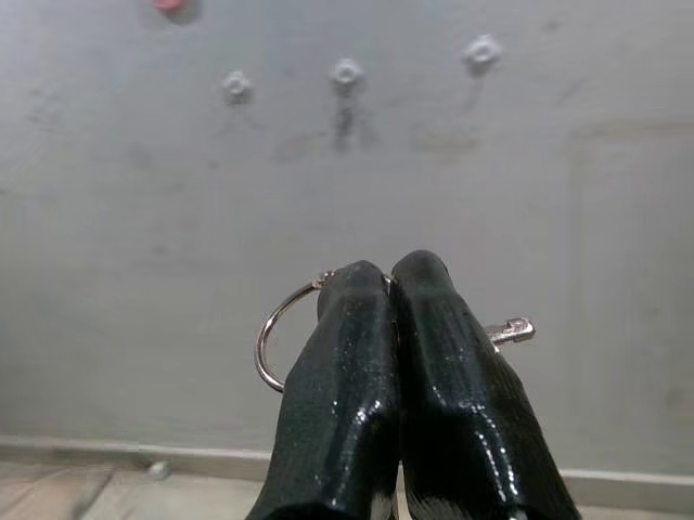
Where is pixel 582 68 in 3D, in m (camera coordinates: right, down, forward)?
(0.425, -0.332, 0.791)

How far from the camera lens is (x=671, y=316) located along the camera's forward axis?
822mm

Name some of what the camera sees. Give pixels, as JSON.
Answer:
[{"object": "metal key ring", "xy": [280, 330]}]

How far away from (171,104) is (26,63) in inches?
13.14

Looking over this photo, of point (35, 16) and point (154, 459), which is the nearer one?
point (35, 16)

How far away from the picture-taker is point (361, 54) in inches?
32.08

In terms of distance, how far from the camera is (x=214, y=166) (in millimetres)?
904

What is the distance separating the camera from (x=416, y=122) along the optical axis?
82.7 centimetres

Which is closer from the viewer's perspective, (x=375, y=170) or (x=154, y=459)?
(x=375, y=170)

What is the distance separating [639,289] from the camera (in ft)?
2.699

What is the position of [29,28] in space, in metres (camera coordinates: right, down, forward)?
(-0.644, -0.456, 0.898)

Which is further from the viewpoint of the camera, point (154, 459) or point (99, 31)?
point (154, 459)

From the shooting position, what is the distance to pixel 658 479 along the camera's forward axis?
901 mm

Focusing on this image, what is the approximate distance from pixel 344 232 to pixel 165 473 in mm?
847

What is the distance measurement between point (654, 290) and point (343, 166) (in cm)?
63.0

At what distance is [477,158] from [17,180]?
3.357 feet

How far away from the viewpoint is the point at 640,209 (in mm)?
802

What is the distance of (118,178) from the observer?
95.5cm
